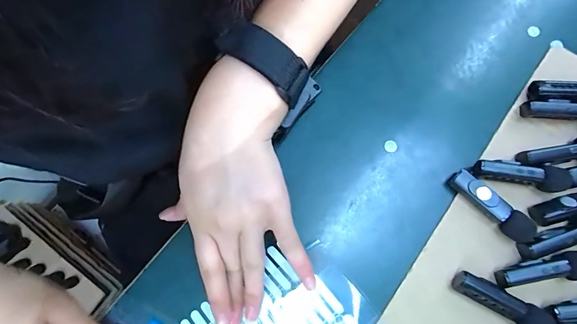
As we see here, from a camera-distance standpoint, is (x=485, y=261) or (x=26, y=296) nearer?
(x=26, y=296)

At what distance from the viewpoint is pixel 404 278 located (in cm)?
24.6

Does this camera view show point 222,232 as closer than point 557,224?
Yes

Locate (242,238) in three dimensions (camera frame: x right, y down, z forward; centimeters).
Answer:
(-3.0, 4.9, 21.8)

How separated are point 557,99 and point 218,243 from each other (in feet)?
0.917

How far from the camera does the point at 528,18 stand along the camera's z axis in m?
0.304

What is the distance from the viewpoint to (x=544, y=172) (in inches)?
9.69

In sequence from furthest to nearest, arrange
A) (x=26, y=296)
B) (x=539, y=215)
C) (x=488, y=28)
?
(x=488, y=28), (x=539, y=215), (x=26, y=296)

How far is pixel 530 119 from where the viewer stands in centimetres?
27.4

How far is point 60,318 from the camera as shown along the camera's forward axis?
0.704 ft

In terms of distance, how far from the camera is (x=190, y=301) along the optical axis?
245mm

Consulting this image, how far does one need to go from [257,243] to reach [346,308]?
83 millimetres

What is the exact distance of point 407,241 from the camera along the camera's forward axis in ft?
0.837

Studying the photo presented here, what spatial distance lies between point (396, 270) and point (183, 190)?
163mm

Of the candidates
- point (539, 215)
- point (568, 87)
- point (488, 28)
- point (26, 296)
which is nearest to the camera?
point (26, 296)

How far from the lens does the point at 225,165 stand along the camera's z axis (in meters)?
0.200

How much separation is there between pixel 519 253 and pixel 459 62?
0.168m

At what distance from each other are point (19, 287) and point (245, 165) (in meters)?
0.162

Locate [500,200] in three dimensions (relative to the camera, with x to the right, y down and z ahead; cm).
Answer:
(15.4, 2.8, 24.5)

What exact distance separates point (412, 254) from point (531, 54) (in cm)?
20.5

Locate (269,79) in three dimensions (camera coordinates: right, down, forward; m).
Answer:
(-0.011, -0.047, 0.196)

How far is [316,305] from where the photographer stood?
24.3 centimetres
